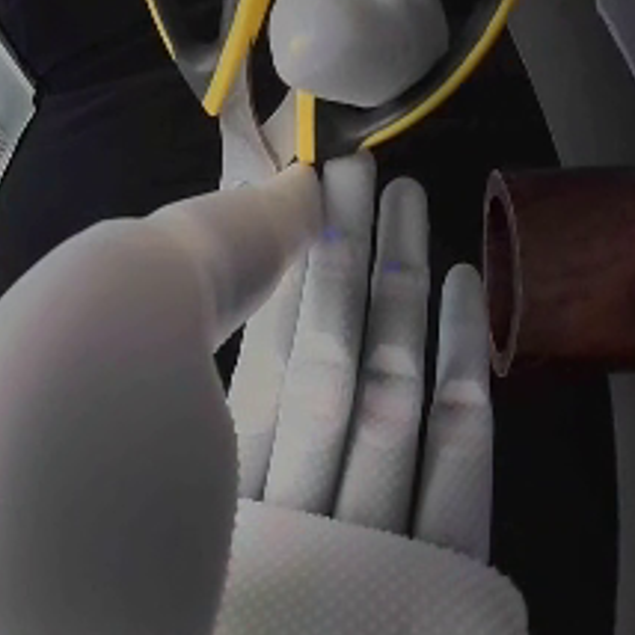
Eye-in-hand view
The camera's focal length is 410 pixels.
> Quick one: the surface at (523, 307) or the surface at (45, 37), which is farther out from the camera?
the surface at (45, 37)
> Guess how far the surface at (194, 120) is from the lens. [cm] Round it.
98 cm
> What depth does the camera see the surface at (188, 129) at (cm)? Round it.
97 cm
